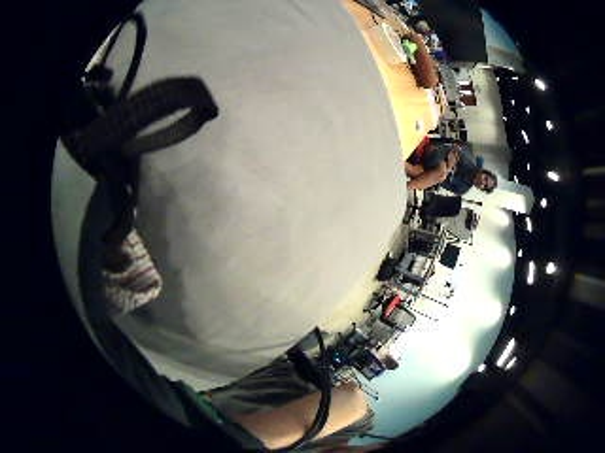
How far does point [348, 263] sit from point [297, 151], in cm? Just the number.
12.2
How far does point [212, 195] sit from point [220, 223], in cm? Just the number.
1.6
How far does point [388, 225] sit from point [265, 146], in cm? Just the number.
18.9
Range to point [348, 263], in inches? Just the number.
5.7
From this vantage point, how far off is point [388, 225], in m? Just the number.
0.190
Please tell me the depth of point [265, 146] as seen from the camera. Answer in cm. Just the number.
8.1
